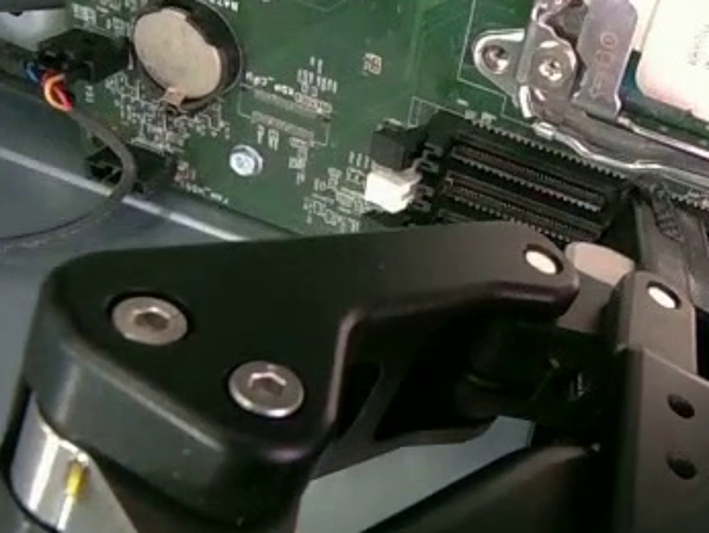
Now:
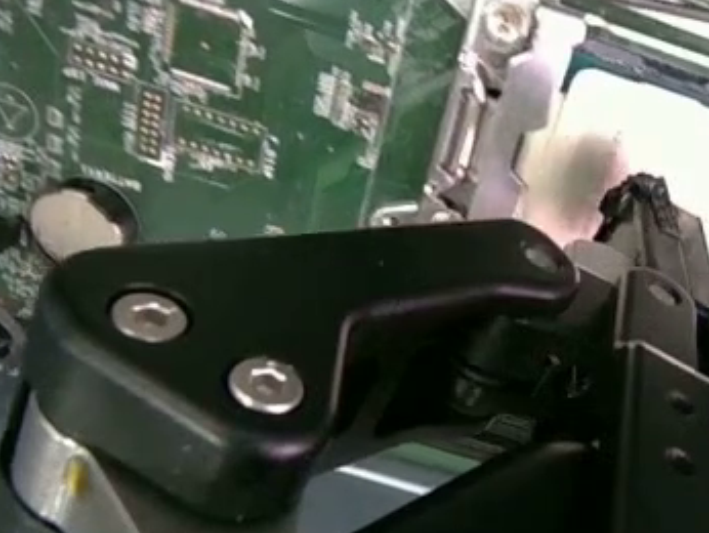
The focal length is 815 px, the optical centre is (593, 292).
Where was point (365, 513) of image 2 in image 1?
hidden
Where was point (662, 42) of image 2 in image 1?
out of view
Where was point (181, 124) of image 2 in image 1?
out of view
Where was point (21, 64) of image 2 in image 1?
out of view
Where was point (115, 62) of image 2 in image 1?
out of view
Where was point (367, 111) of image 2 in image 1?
out of view
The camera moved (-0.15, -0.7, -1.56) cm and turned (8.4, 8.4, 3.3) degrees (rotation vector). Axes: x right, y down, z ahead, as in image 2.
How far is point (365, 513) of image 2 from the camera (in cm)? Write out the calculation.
Match in image 1: hidden, so can't triangulate
Estimated depth: about 19.8 cm
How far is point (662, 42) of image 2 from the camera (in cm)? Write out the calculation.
Match in image 1: out of view, so can't triangulate
Estimated depth: about 16.0 cm
